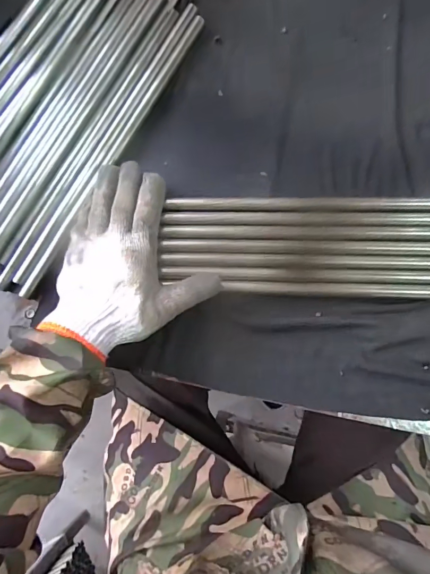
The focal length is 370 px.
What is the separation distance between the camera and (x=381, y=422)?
349mm

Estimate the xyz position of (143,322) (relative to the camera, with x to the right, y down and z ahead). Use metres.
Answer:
(-0.065, 0.032, 0.329)

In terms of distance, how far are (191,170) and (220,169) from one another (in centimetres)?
3.1

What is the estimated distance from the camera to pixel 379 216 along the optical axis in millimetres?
373

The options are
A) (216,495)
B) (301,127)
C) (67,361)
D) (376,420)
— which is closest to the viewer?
(67,361)

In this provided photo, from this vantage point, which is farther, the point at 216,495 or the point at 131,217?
the point at 216,495

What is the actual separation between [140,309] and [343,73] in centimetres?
32.4

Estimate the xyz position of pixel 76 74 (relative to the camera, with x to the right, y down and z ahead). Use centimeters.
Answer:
(-14.9, -22.9, 39.4)

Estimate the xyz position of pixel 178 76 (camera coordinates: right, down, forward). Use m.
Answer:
(-0.041, -0.232, 0.403)

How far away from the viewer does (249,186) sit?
383mm

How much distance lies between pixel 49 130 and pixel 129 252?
176mm

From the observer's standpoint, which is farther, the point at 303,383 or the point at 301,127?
the point at 301,127

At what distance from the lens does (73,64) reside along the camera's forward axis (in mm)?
394

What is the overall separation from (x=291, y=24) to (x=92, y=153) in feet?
0.846

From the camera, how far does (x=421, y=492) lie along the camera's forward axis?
42.4cm

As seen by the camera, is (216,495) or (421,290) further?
(216,495)

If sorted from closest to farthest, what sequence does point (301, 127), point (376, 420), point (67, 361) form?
point (67, 361) < point (376, 420) < point (301, 127)

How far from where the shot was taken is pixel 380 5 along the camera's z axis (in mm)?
392

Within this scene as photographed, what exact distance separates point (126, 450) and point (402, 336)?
38.3 centimetres

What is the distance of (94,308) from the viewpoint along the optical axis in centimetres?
31.7

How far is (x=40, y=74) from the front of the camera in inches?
15.53

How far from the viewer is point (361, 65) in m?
0.386

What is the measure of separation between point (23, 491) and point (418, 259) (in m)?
0.388
